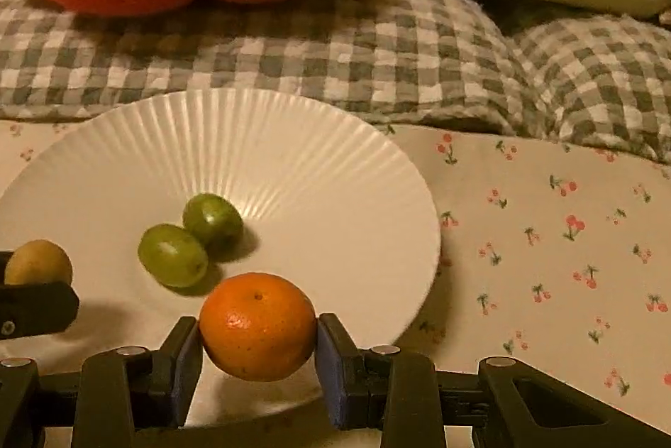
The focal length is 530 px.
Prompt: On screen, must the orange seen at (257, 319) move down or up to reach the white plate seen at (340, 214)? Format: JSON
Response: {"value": "up"}

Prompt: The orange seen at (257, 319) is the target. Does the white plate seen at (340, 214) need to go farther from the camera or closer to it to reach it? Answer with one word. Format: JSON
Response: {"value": "closer"}

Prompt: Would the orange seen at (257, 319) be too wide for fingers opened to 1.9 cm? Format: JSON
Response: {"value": true}

